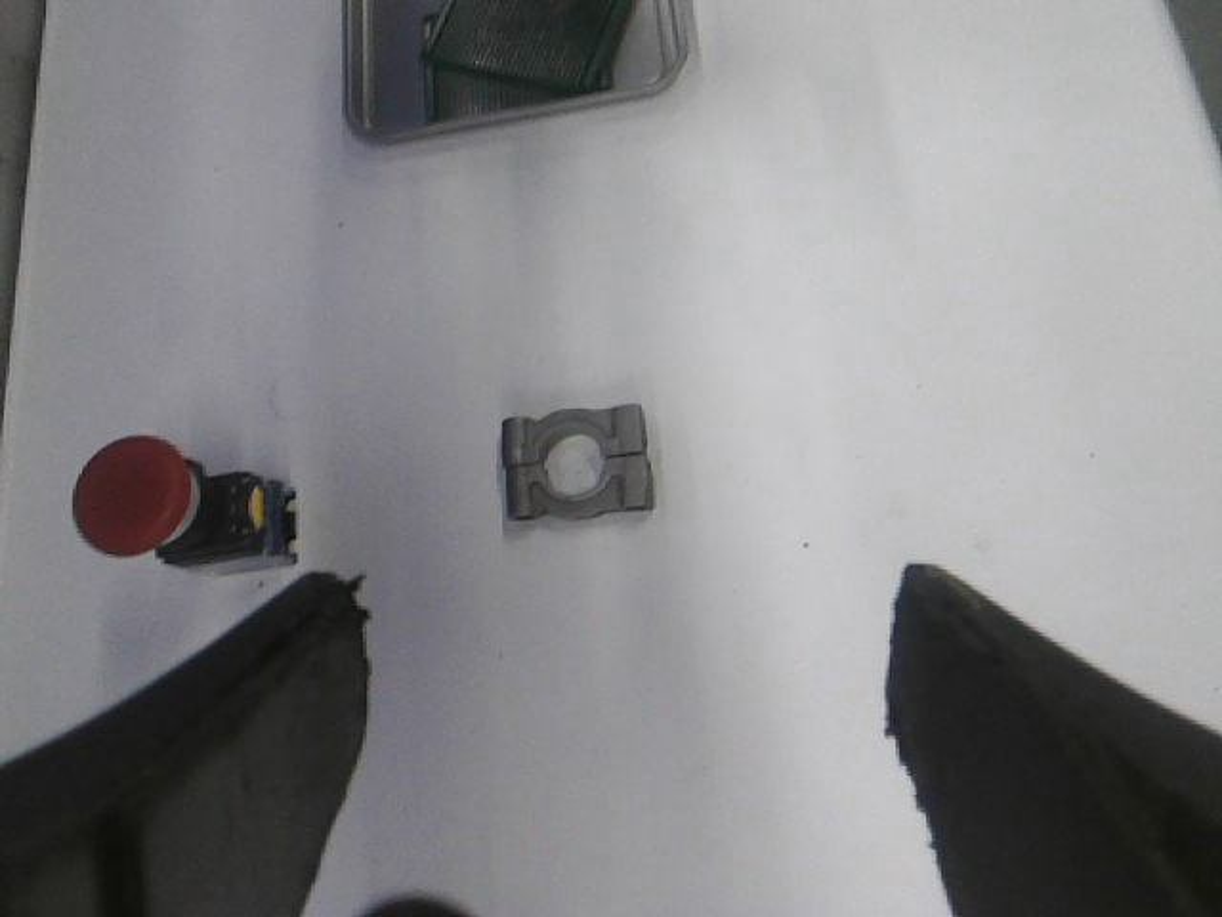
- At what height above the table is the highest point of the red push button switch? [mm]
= 78
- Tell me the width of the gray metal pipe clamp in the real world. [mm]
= 51
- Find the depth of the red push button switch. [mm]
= 286
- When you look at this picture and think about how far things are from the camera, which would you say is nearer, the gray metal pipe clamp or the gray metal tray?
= gray metal pipe clamp
